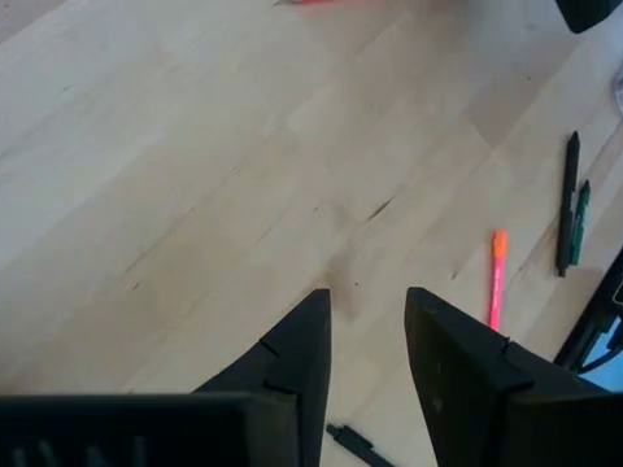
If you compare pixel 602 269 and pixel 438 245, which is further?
pixel 602 269

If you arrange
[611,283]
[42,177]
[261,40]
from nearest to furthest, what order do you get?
[42,177]
[261,40]
[611,283]

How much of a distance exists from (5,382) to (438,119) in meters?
0.356

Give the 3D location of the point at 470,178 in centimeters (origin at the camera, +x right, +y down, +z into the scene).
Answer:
(14.1, -4.9, 36.7)

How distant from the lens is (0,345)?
0.802 ft

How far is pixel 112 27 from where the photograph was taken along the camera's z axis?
0.273 m

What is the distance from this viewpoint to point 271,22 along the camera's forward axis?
1.016 feet

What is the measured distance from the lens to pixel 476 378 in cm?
6.3

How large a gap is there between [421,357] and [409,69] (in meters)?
0.313

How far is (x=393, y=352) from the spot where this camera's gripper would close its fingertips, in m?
0.241

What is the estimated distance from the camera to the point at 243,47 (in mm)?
302

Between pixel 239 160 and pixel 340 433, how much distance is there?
21.4cm

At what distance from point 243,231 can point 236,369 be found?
0.235 metres

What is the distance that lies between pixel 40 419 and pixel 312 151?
29.2cm

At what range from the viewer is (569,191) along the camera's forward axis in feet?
1.320

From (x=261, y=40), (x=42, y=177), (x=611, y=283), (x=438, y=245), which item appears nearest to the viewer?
(x=42, y=177)

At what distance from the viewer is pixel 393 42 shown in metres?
0.345

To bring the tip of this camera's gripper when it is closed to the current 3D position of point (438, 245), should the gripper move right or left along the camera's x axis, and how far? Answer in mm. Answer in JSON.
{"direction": "right", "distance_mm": 93}

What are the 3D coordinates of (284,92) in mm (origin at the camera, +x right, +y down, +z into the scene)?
(-19, -104, 311)

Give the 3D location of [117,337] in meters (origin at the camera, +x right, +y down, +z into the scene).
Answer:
(-0.121, 0.065, 0.265)

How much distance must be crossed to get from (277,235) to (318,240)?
3.2cm

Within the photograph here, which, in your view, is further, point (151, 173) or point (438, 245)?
point (438, 245)

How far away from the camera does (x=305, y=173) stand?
31.3 centimetres

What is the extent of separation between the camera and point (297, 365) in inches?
2.56

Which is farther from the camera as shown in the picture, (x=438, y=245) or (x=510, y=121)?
(x=510, y=121)

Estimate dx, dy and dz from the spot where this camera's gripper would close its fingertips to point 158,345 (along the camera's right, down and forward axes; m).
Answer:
(-0.112, 0.052, 0.164)

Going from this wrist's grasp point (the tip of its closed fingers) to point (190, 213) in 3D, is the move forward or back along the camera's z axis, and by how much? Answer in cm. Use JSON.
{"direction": "forward", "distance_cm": 17.5}
